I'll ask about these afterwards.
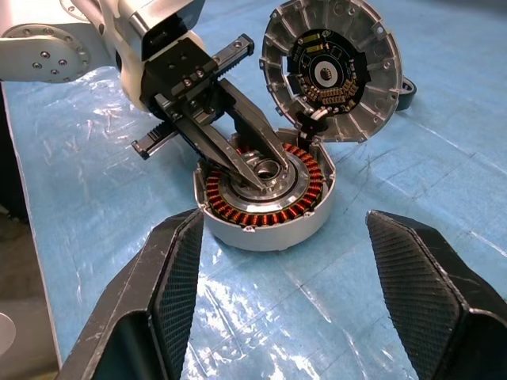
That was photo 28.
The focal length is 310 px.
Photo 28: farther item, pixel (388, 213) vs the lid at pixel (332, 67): the lid at pixel (332, 67)
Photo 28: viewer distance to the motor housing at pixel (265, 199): 19.5 cm
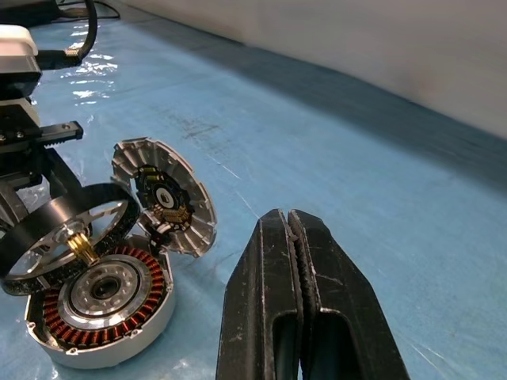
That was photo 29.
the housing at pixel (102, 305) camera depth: 20.7 cm
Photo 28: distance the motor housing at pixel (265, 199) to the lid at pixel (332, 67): 8.8 cm
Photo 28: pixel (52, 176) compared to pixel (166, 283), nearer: pixel (166, 283)
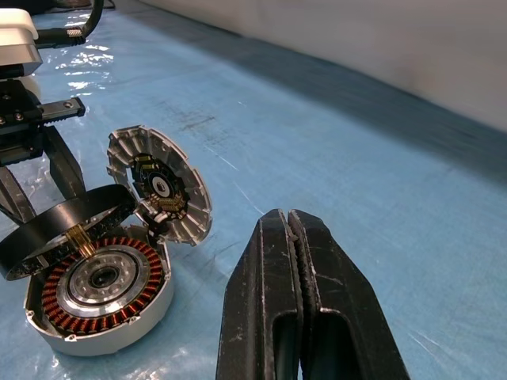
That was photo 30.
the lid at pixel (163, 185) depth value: 21.0 cm
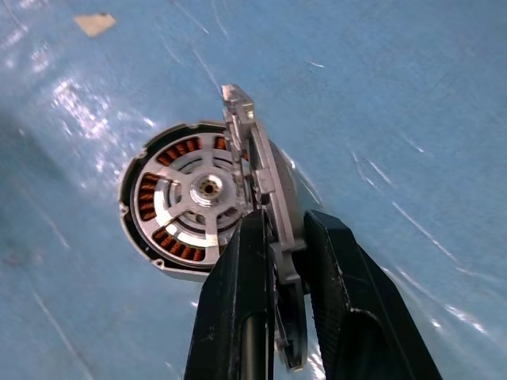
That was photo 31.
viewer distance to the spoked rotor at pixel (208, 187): 15.2 cm
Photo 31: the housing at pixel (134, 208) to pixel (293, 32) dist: 18.3 cm
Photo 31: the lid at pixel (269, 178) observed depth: 8.9 cm
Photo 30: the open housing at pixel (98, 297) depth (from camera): 20.5 cm
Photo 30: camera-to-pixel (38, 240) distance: 15.7 cm
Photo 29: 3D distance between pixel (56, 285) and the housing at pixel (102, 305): 3.6 cm
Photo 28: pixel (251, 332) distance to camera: 16.9 cm
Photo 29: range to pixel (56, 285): 21.1 cm
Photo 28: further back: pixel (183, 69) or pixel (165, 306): pixel (183, 69)
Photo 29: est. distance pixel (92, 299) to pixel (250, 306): 18.6 cm
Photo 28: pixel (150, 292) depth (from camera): 6.4 cm
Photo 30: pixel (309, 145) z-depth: 42.6 cm
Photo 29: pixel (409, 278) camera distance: 27.8 cm
